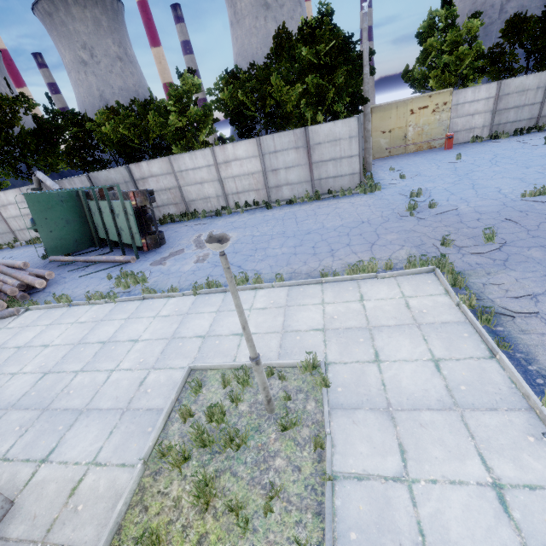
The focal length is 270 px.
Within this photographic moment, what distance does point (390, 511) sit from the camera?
337cm

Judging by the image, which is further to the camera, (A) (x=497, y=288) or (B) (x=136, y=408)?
(A) (x=497, y=288)

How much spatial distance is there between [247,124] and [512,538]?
845 inches

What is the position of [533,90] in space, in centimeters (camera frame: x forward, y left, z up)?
(1922, -1835, 1282)

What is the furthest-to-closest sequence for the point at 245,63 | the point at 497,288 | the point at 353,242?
the point at 245,63 > the point at 353,242 > the point at 497,288

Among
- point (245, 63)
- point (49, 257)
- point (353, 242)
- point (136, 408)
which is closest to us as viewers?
point (136, 408)

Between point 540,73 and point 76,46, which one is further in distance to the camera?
point 76,46

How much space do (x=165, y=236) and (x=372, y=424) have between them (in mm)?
13981

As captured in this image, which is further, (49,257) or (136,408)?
(49,257)

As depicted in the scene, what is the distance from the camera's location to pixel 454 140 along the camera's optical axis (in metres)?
21.4

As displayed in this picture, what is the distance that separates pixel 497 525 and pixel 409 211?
1050 cm

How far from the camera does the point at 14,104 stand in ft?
66.6

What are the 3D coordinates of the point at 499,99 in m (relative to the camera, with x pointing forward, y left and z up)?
(19.70, -16.35, 12.53)

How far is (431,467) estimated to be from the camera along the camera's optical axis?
12.0 feet

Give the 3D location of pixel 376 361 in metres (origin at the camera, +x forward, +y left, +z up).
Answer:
(5.32, -2.02, -1.72)

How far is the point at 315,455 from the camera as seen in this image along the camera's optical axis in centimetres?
408

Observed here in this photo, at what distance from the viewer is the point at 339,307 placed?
6.96 metres

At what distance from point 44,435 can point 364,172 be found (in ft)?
62.4

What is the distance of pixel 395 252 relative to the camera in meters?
8.79

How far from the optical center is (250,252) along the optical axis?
1101 centimetres

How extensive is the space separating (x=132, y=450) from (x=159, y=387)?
1.27 meters

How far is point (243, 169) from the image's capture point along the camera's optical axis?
640 inches

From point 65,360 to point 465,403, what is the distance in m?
9.04
